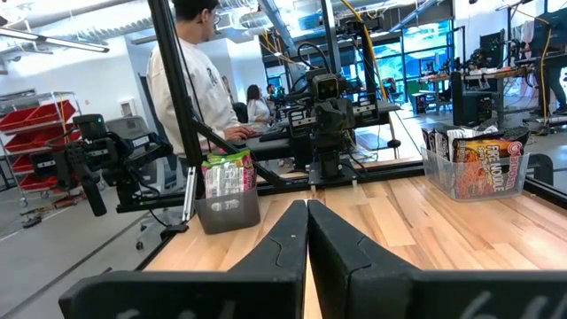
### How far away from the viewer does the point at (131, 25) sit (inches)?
approx. 160.2 in

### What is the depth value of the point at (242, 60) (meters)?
approx. 5.113 m

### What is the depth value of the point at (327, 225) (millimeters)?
approx. 82 mm

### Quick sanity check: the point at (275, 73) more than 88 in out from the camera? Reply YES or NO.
YES

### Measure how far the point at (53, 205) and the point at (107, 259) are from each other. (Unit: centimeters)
approx. 294.5 cm

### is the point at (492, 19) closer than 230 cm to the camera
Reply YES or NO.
NO

